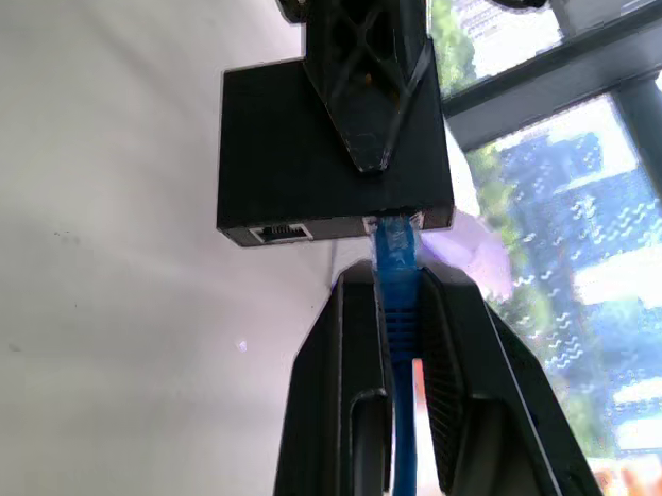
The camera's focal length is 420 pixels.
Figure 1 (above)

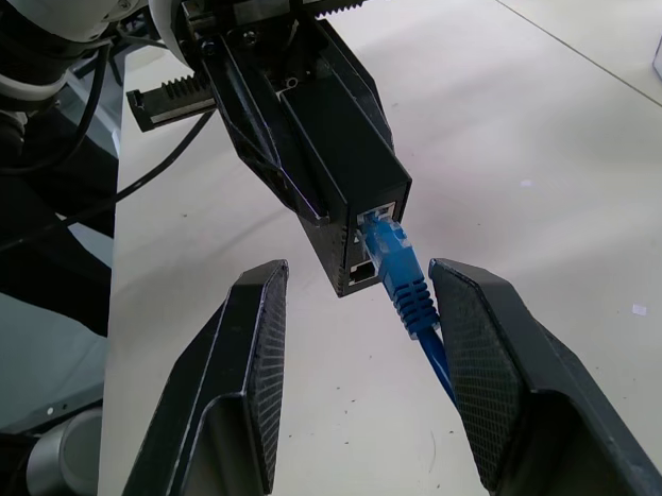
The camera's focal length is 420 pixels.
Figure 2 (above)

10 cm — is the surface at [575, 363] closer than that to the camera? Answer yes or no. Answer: yes
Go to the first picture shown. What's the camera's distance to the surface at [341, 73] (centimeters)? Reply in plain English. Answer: 9.5 cm.
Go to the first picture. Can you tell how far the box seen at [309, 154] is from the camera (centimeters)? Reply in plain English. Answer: Roughly 10.0 cm.
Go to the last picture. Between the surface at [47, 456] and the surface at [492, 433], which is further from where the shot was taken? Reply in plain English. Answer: Farther: the surface at [47, 456]
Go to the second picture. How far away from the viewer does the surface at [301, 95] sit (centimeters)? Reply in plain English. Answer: The camera is 11.3 cm from the surface at [301, 95].
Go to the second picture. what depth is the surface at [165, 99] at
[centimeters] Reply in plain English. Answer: It's roughly 13.4 cm from the lens.
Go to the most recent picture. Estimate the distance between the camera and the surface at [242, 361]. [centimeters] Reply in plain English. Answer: It's roughly 6.4 cm from the lens.
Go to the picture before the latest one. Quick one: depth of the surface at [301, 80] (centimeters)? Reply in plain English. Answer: Maybe 10.5 cm.
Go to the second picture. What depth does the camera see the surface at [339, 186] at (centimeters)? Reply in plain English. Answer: The camera is 9.7 cm from the surface at [339, 186].
